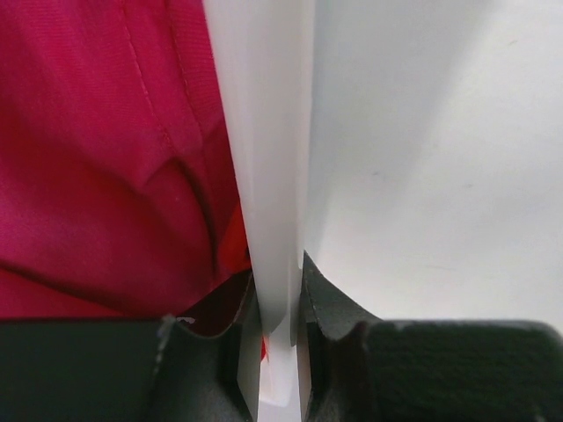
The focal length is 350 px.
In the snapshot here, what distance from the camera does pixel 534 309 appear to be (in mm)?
229

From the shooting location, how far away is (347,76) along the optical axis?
14.9 cm

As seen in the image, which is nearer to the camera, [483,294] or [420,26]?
[420,26]

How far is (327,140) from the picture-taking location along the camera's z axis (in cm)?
18.0

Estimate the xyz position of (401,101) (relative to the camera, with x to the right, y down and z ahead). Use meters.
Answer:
(0.051, -0.050, 0.148)

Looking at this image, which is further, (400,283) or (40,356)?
(400,283)

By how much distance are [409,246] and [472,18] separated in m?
0.141

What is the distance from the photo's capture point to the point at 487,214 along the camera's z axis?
0.179 m

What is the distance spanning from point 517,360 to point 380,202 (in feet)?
0.579

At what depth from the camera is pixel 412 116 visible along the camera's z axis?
0.152 m

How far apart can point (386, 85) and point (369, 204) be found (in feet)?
0.260

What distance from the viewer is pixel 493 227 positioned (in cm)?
18.5

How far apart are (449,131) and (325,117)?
0.057 metres

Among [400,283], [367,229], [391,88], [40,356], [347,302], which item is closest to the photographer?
[40,356]

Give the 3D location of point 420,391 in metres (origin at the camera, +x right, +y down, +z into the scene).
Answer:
(0.012, 0.015, 0.030)

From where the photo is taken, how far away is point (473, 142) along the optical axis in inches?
5.94

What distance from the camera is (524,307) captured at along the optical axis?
0.755 feet
